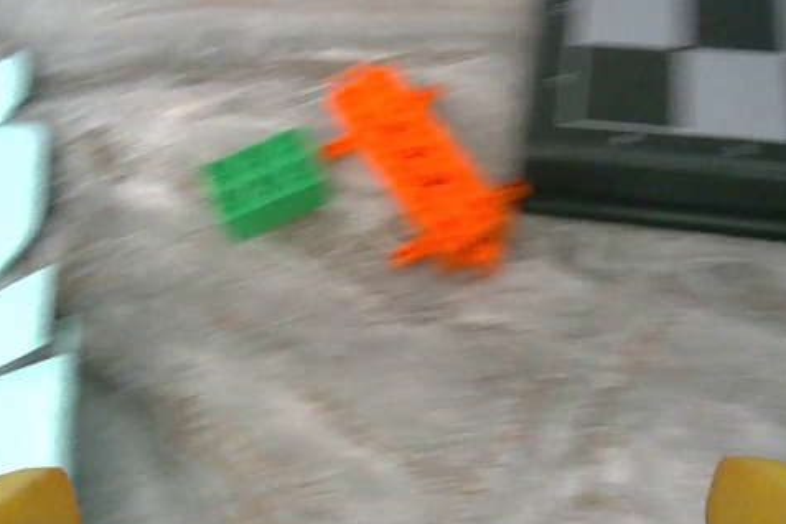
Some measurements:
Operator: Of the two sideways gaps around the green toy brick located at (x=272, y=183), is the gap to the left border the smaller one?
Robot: yes
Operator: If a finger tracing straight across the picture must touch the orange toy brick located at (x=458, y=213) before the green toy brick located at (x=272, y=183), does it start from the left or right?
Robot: right
